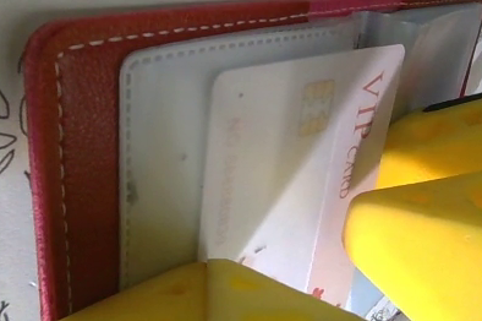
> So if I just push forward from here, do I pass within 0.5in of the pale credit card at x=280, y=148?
No.
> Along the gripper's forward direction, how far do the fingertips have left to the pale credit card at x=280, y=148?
Approximately 0.014m.
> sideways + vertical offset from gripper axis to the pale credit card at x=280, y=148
Right 0.015m and up 0.023m.
